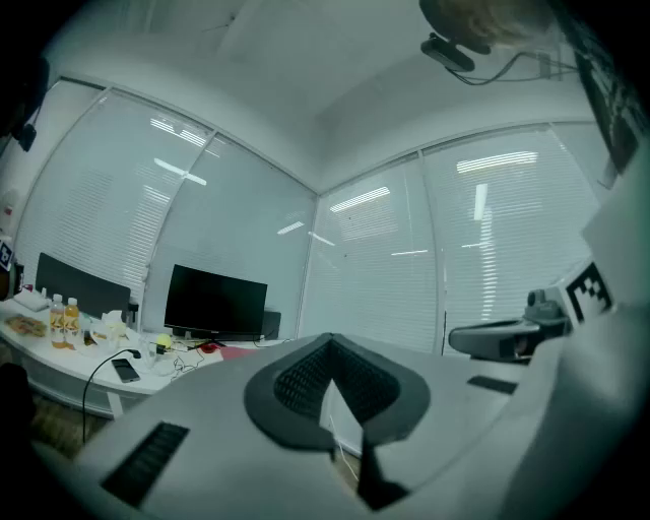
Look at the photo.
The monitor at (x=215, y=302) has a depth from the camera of 0.82 m.
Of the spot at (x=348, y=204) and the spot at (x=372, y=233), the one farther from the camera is the spot at (x=348, y=204).
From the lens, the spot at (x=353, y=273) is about 1.18 m away.
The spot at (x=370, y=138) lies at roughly 1.46 m from the camera.
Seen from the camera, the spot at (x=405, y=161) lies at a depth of 1.10 m.
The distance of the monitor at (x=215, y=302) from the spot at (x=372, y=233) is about 1.20 m.
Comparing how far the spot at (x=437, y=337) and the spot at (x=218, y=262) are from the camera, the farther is the spot at (x=218, y=262).
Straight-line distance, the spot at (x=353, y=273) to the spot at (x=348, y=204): 0.68 m.
